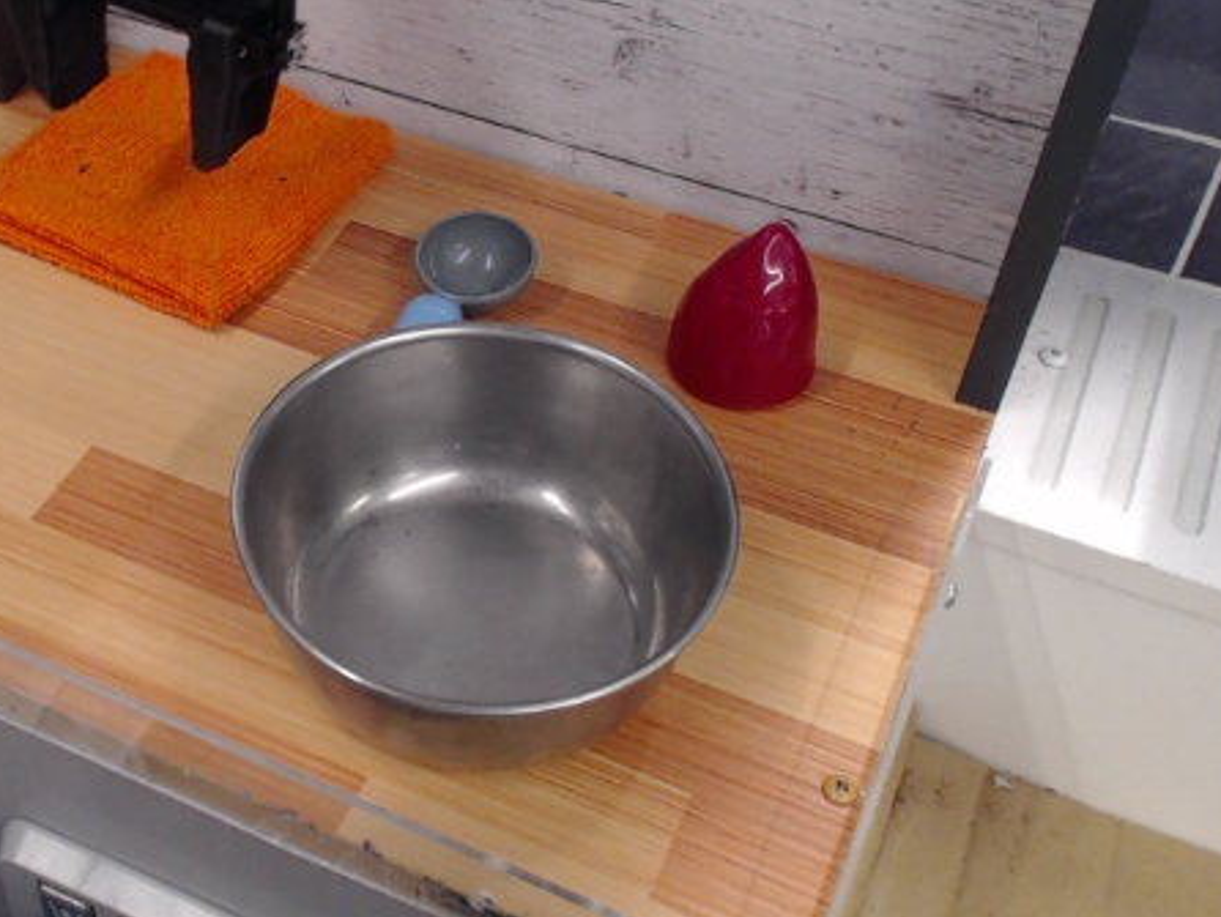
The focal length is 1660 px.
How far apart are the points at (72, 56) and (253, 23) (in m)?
0.07
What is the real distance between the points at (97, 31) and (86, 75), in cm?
1.4
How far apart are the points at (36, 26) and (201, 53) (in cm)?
5.9
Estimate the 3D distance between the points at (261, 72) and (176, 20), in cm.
2.9
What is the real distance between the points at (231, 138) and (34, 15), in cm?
6.7
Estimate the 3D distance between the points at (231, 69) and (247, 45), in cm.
0.8
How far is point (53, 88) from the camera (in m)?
0.49
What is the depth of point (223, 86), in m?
0.45
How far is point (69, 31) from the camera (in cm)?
48.2
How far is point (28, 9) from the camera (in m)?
0.47
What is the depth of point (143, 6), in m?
0.46
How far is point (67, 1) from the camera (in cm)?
47.5
